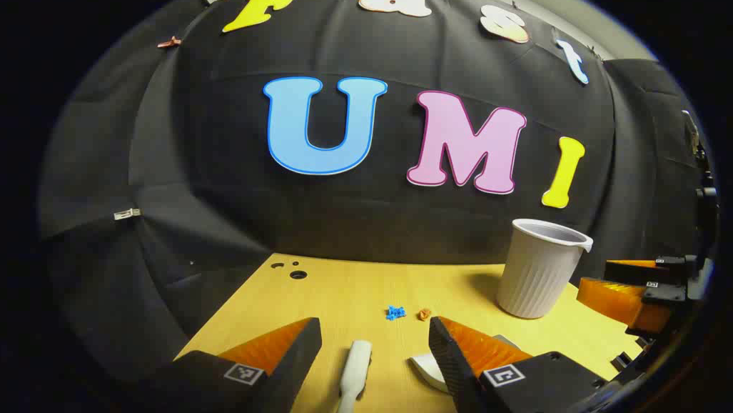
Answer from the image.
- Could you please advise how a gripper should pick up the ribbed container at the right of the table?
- Grip it gently by its rim or sides and keep it upright so that it doesn't tip over.
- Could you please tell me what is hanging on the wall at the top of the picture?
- Colourful cut-out letters
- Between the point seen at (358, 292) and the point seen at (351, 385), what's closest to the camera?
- the point seen at (351, 385)
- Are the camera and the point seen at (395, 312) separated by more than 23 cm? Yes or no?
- yes
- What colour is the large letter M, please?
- Pink
